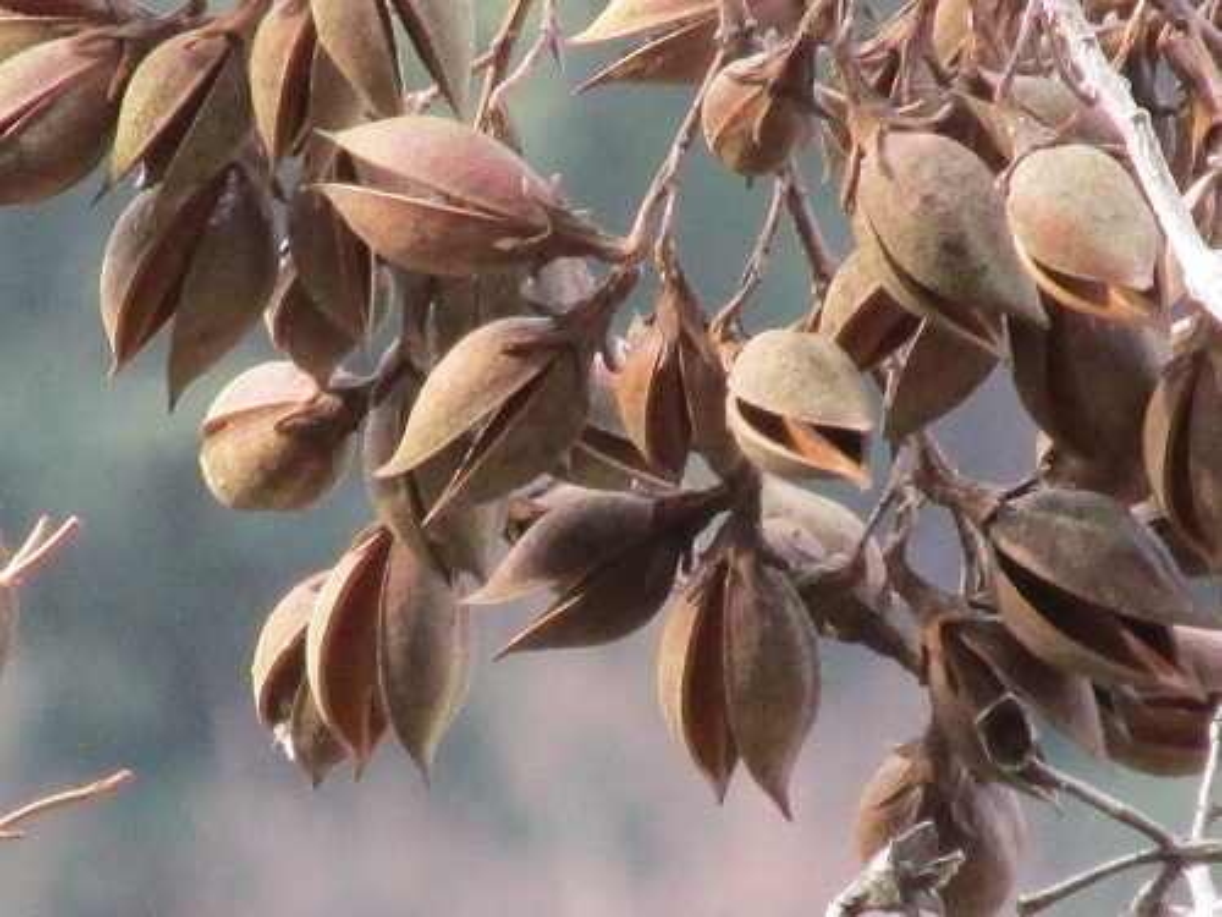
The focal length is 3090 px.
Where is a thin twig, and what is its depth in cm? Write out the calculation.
Position in the image: (756, 257)
Edge pixels: (719, 338), (790, 169)
Apparent size = √((790 - 719)² + (338 - 169)²) = 183 px
Physical size ≈ 2.6 cm
Depth = focal length · physical size / apparent size = 3090 · 2.6 / 183 = 43.9 cm
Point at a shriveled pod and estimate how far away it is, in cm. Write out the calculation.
Position in the image: (453, 199)
Edge pixels: (331, 140), (614, 248)
Apparent size = √((614 - 331)² + (248 - 140)²) = 303 px
Physical size ≈ 3.9 cm
Depth = focal length · physical size / apparent size = 3090 · 3.9 / 303 = 39.8 cm
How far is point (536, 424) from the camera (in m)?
0.393
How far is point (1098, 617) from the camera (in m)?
0.398
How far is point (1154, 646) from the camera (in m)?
0.400
